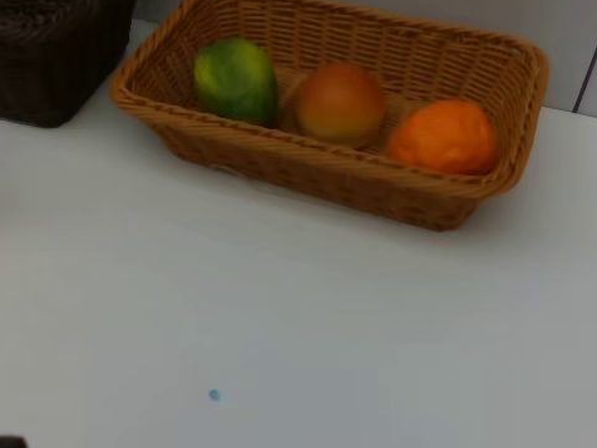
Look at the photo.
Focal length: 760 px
Length of the fruit basket?
[A] 58.3 cm
[B] 28.1 cm
[C] 6.5 cm
[D] 13.5 cm
[B] 28.1 cm
what depth is the fruit basket at
[A] 72.9 cm
[B] 52.0 cm
[B] 52.0 cm
